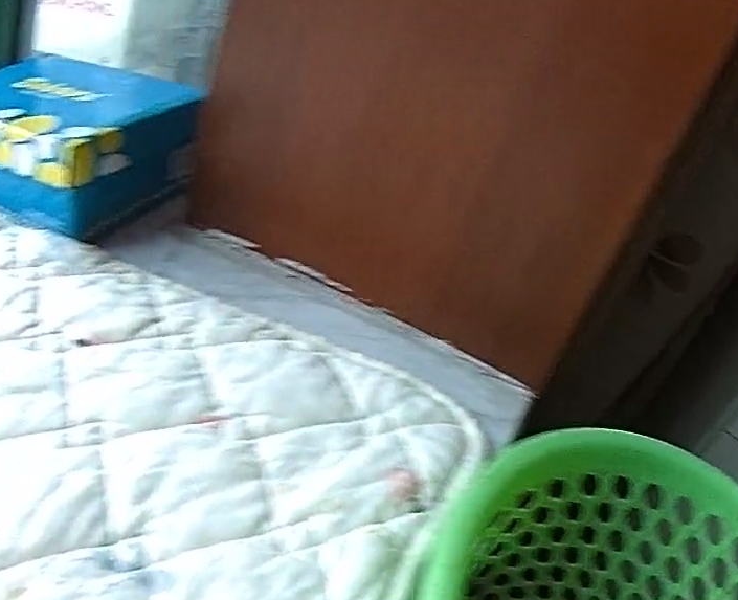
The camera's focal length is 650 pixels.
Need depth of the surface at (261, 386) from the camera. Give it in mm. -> 359 millimetres
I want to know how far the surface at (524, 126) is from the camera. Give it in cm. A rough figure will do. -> 36 centimetres
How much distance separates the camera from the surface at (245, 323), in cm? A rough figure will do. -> 40 centimetres
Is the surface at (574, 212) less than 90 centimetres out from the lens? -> Yes
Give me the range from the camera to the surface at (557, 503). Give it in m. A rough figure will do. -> 0.32 metres
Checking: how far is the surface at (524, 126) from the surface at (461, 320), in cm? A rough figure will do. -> 14 centimetres
